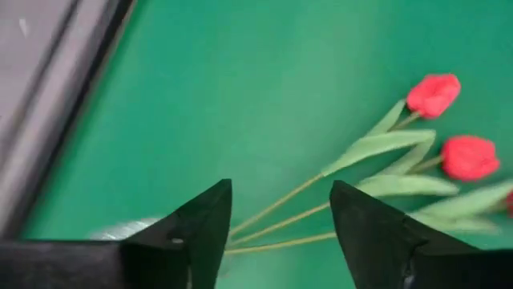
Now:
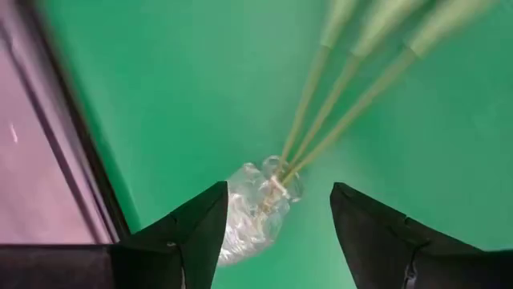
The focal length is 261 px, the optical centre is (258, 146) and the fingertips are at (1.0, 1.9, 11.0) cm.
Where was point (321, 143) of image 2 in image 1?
[266, 245]
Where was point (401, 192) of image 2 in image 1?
out of view
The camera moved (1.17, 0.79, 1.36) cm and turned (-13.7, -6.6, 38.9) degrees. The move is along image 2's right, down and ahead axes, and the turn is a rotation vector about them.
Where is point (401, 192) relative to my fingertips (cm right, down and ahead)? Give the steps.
In image 1: out of view, so can't triangulate
Depth by eye ≈ 23.7 cm
Right of the camera = (x - centre x) · depth / focal length = (401 - 258) · 23.7 / 261 = 13.0 cm
Down from the camera = (y - centre y) · depth / focal length = (192 - 146) · 23.7 / 261 = 4.2 cm
Offset = (right, down, depth) - fingertips = (13.0, 4.2, 23.7) - (1.0, 1.9, 11.0) = (12.0, 2.3, 12.7) cm
If I closed now, would that point be between the fingertips? no
